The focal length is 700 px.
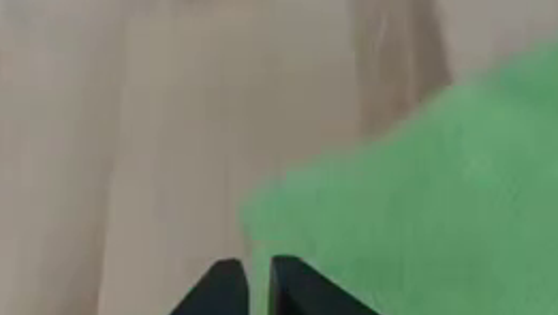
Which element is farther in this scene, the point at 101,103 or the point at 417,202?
the point at 101,103

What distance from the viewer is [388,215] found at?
6.67 inches

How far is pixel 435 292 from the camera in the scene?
0.157 metres

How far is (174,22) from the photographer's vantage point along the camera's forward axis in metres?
0.216

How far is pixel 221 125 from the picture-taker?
0.195 m

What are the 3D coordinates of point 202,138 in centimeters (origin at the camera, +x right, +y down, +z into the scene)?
(-2.2, -0.5, 19.3)

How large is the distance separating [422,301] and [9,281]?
0.105 metres

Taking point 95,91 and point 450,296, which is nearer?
point 450,296

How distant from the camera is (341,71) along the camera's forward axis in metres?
0.200

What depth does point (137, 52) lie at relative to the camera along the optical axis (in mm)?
211

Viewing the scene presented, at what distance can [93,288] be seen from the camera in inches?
6.84

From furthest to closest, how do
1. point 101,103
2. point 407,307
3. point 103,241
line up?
point 101,103, point 103,241, point 407,307

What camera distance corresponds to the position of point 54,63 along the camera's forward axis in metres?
0.212

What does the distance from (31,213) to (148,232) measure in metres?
0.036

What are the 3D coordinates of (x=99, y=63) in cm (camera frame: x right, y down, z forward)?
(-5.6, -2.9, 21.1)

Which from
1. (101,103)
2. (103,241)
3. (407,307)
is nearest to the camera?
(407,307)

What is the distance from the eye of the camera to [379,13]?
0.684 ft

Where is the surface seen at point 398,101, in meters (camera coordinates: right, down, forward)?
(0.032, -0.015, 0.193)

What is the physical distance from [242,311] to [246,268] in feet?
0.293

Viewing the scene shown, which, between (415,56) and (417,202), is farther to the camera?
(415,56)

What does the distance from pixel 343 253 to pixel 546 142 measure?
0.055 m

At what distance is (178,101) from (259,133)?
0.089ft

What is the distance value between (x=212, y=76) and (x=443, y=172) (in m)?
0.072
